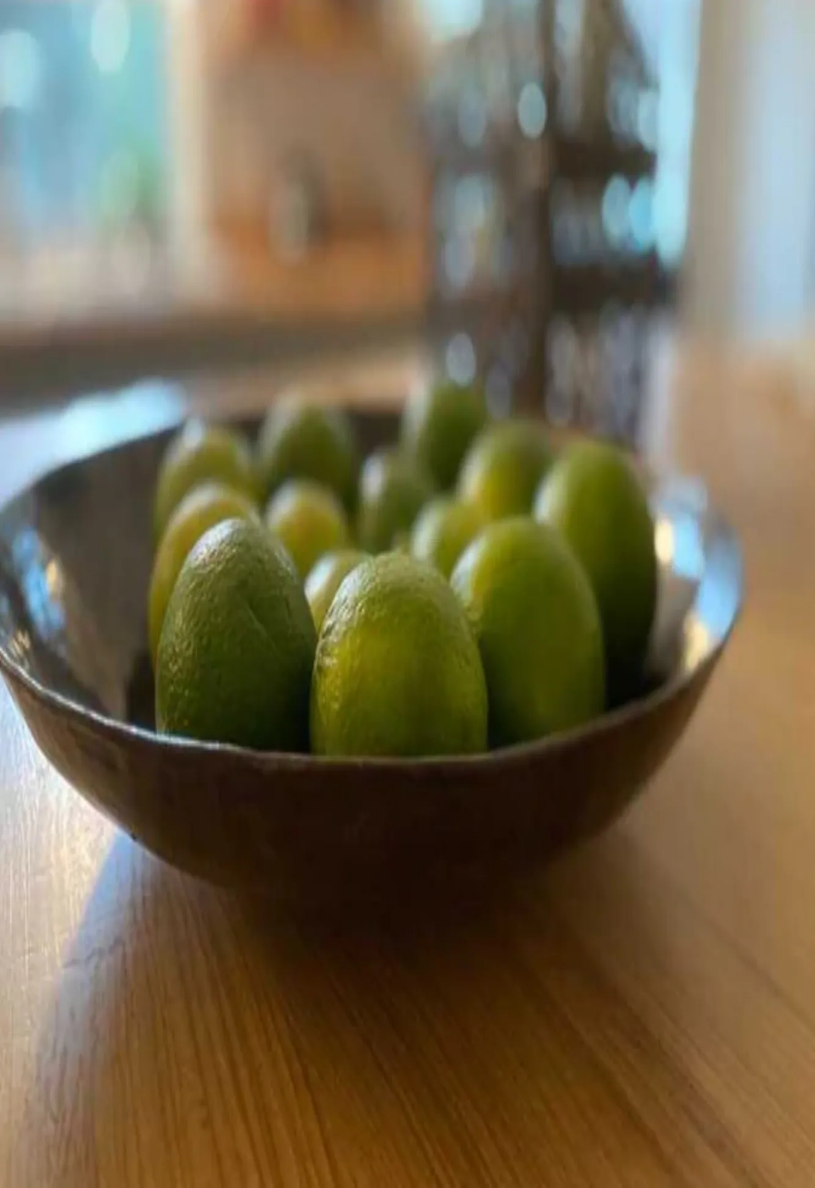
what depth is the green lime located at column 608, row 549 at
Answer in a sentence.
Seen from the camera, the green lime located at column 608, row 549 lies at a depth of 527 millimetres.
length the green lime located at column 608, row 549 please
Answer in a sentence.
A ruler laid along the green lime located at column 608, row 549 would read about 68 millimetres.
